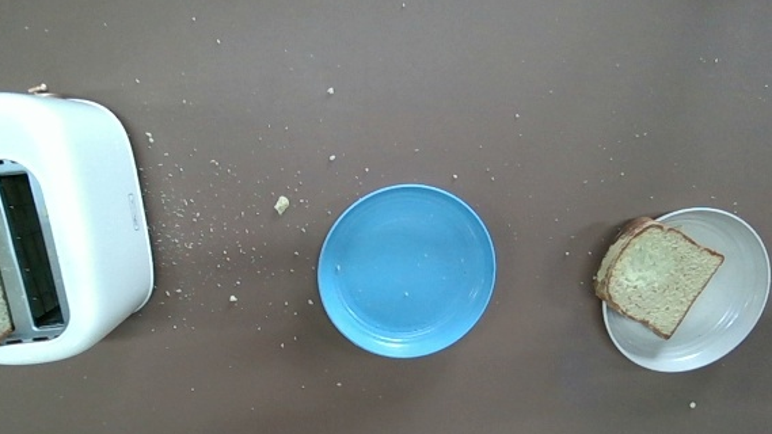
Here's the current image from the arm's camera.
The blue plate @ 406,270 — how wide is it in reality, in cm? 19.9
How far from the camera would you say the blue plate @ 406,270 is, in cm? 59.8
